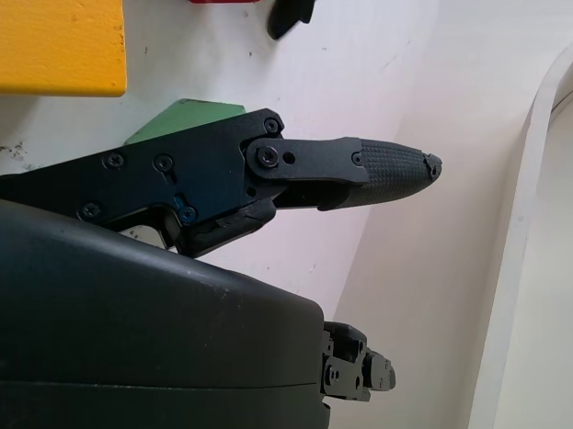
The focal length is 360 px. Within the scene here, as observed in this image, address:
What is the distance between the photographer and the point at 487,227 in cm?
86.2

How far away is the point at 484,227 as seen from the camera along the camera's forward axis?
863 millimetres

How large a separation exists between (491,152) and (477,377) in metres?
0.60

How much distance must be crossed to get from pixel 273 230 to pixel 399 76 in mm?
489

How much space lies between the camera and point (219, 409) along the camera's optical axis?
2.66 inches

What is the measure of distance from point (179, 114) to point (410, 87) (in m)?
0.72

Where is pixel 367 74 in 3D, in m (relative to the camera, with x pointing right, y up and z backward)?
(0.116, 0.200, -0.514)

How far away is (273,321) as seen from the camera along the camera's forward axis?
0.08 metres

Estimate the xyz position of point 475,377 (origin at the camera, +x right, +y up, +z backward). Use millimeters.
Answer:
(326, -281, -611)

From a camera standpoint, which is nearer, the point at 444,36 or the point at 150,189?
the point at 150,189

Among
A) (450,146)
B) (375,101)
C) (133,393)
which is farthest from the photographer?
(450,146)

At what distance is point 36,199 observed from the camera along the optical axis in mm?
68

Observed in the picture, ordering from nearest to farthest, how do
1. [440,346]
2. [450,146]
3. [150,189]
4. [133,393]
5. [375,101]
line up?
[133,393]
[150,189]
[375,101]
[440,346]
[450,146]

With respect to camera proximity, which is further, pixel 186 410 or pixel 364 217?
pixel 364 217

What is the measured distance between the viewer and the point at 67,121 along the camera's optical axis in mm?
158

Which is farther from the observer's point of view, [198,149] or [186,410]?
[198,149]

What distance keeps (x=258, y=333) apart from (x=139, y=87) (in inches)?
6.22

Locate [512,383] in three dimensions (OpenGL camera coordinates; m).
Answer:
(0.473, -0.353, -0.736)

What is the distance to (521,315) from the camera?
2.554 ft

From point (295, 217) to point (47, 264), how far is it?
35.7 cm

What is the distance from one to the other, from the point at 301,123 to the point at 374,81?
0.26m

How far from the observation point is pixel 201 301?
0.215 ft

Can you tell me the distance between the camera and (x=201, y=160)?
84mm
